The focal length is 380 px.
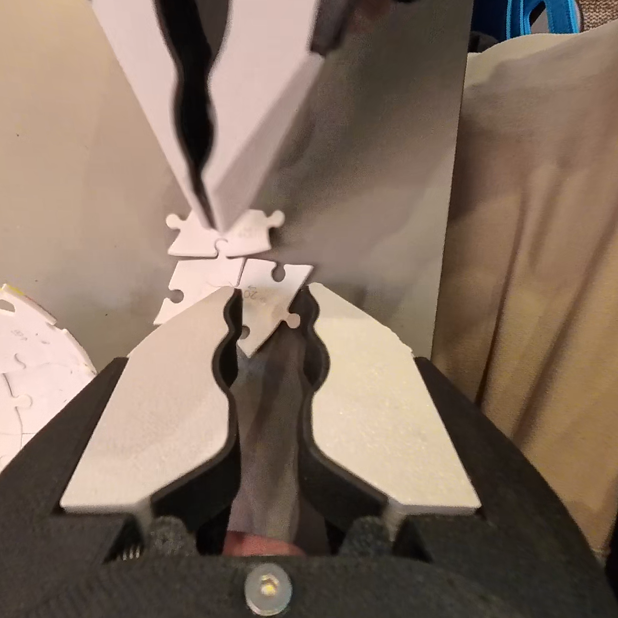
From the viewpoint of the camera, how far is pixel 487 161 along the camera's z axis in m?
0.174

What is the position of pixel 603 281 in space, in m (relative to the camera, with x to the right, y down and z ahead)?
(0.101, -0.009, 0.146)

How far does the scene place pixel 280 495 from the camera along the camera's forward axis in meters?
0.141

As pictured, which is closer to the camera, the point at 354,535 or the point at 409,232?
the point at 354,535

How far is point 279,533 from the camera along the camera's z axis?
14.0cm

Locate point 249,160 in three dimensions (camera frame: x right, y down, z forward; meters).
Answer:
(-0.017, -0.039, 0.102)

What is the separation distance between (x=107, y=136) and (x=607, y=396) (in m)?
0.210

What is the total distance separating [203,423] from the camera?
0.074 meters

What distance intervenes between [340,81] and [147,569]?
162 mm

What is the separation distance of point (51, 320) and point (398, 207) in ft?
0.408

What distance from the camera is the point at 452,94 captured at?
0.488 feet

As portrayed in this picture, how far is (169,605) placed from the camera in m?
0.044

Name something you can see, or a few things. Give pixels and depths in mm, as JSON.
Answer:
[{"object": "counter", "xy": [21, 121], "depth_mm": 156}]

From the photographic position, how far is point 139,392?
7.9 centimetres

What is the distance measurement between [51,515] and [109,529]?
0.010m

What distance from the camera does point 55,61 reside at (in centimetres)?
15.7
